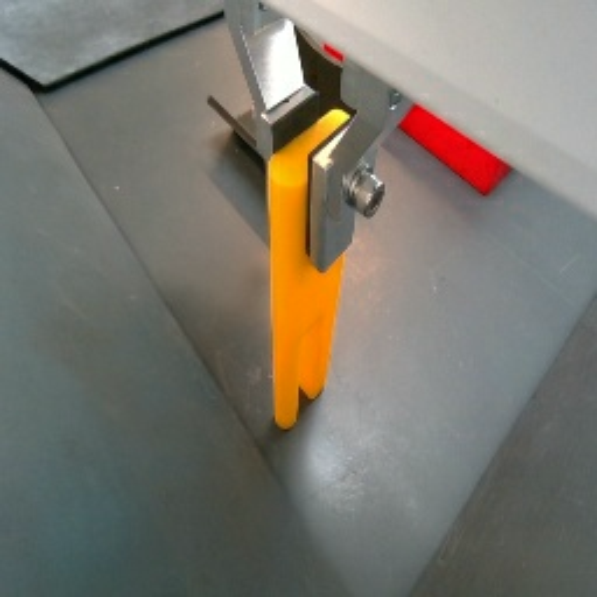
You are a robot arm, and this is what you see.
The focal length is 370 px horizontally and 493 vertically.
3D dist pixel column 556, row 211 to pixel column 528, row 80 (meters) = 0.35
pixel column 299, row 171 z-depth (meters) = 0.13
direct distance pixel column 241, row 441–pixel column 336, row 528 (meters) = 0.07
